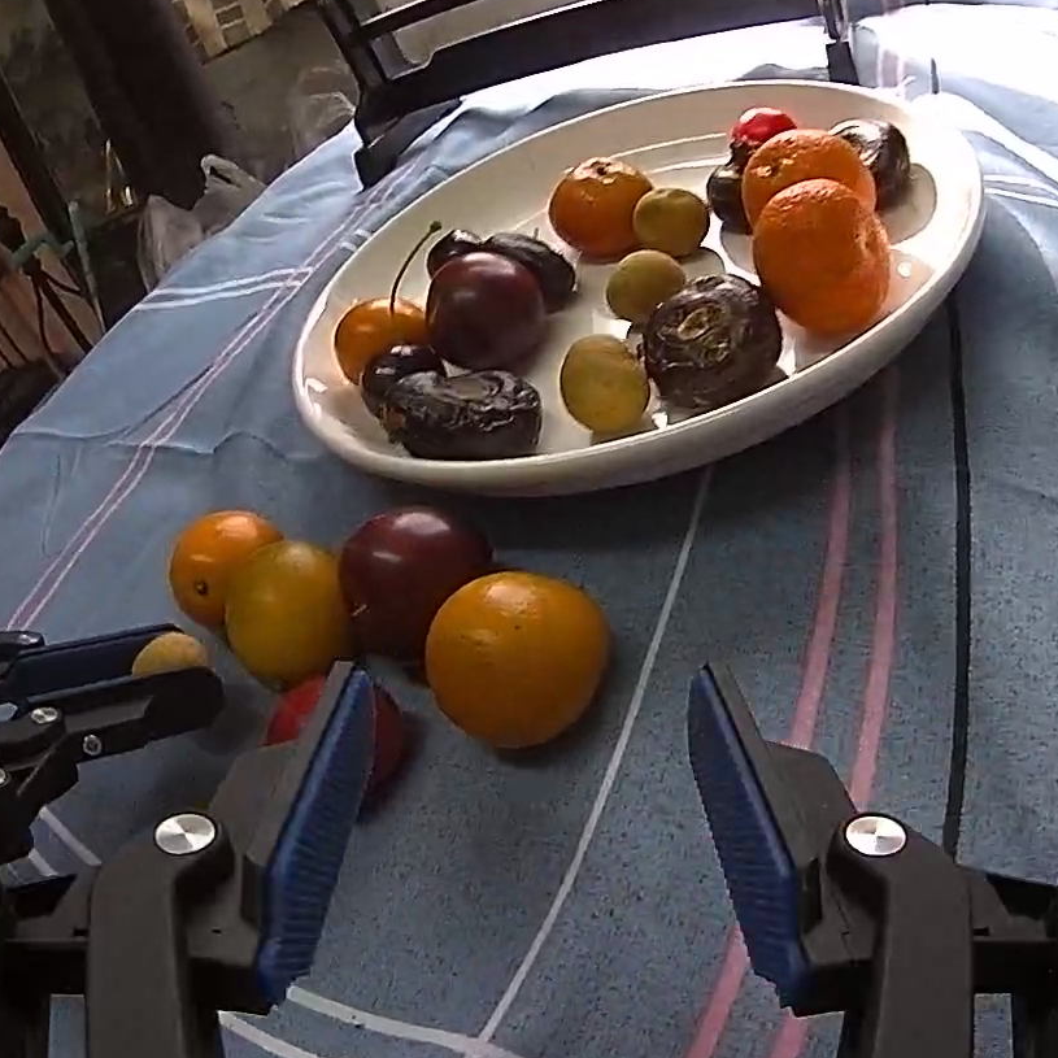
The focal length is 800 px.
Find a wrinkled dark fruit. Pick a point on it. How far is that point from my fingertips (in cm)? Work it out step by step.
Where the fingertips would meet: pixel (539, 700), depth ≈ 12.9 cm
Wrinkled dark fruit: pixel (710, 343), depth ≈ 21.2 cm
Ahead = object depth − fingertip depth = 21.2 − 12.9 = 8.3 cm
Right of the fingertips ≈ 4.7 cm
Down from the fingertips ≈ -7.4 cm
Distance = √(ahead² + right² + down²) = √(8.3² + 4.7² + (-7.4)²) = 12.1 cm
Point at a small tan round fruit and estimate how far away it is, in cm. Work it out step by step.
Location: (645, 278)
Opposite edges: (611, 309), (670, 256)
Apparent span = √((670 − 611)² + (309 − 256)²) = 79 px
Physical span ≈ 2.7 cm
Depth = focal length × physical span / apparent span = 800 × 2.7 / 79 = 27.3 cm
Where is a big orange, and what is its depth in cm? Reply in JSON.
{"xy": [819, 243], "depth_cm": 20.3}
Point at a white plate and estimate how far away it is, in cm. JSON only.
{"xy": [674, 138], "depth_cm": 34.9}
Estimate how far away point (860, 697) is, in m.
0.152
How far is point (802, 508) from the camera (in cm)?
19.6
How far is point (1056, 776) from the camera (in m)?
0.118
